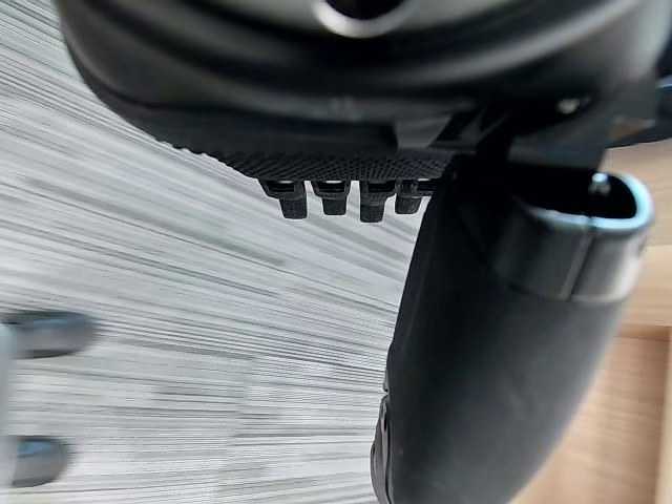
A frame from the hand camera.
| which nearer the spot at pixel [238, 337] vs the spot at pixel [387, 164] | The spot at pixel [387, 164] |
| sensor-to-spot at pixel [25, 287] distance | 0.440 m |
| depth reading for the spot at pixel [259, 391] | 0.643 m |
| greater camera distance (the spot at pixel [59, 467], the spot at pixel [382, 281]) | The spot at pixel [382, 281] |
